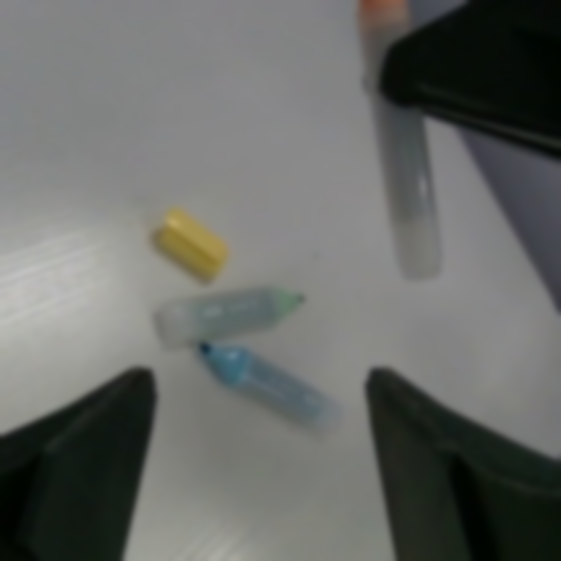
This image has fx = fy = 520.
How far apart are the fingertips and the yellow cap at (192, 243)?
16.1 cm
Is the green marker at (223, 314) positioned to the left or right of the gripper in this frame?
left
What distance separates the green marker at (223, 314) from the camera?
29.5 cm
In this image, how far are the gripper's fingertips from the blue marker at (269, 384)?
15.1 cm
